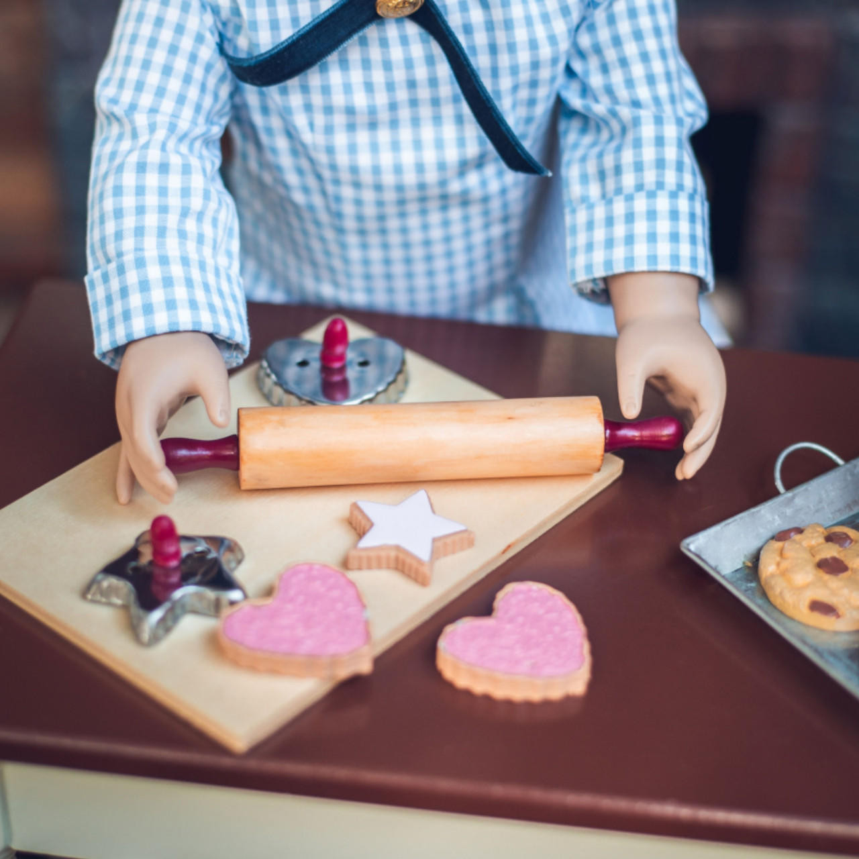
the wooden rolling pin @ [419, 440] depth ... 34.7 cm
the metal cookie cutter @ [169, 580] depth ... 31.1 cm
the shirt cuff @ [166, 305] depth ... 35.7 cm
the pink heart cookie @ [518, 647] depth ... 30.5 cm
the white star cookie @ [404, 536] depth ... 32.7 cm
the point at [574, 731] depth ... 29.6 cm
